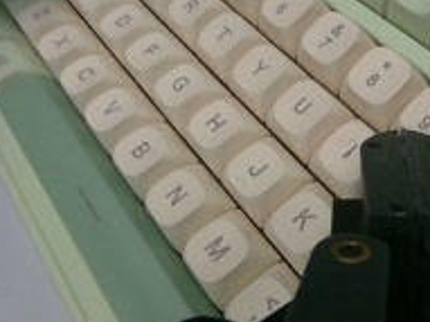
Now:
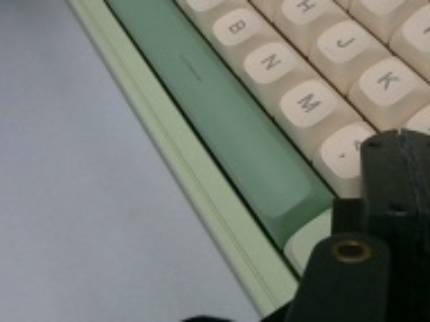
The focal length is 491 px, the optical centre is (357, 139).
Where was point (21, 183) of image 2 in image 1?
out of view
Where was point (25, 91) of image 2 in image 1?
out of view
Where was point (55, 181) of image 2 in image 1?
out of view
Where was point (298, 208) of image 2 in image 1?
out of view
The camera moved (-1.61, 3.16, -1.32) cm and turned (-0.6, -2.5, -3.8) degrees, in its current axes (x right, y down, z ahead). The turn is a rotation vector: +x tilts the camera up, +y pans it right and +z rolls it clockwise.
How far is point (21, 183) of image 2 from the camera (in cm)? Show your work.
In image 1: out of view, so can't triangulate
Depth by eye ≈ 16.6 cm
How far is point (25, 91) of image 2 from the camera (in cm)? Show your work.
In image 1: out of view, so can't triangulate
Depth by eye ≈ 18.9 cm
